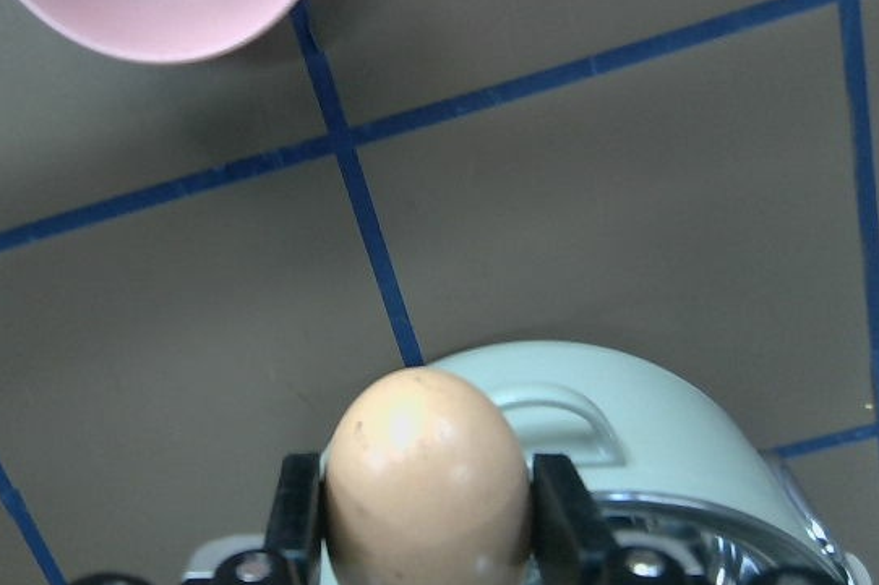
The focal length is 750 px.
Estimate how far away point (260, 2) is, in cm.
31.2
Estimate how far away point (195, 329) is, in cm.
38.0
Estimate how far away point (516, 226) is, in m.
0.364
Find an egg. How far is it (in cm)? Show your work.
Location: (425, 477)
Edges: (325, 491), (527, 491)
Size in pixels = 527 - 325 = 202 px
Physical size ≈ 3.8 cm
Distance from the camera = focal length * physical size / size in pixels = 750 * 3.8 / 202 = 14.1 cm
